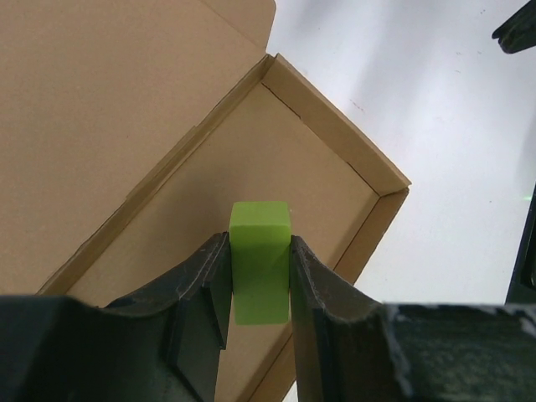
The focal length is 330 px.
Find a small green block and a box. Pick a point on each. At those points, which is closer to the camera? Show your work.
Small green block: pixel (260, 228), depth ≈ 12.7 cm
Box: pixel (149, 115), depth ≈ 18.4 cm
Compare the depths: 12.7 < 18.4
Closer to the camera: small green block
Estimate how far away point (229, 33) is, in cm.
20.4
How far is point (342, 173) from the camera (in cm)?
25.1
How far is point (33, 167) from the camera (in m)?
0.165
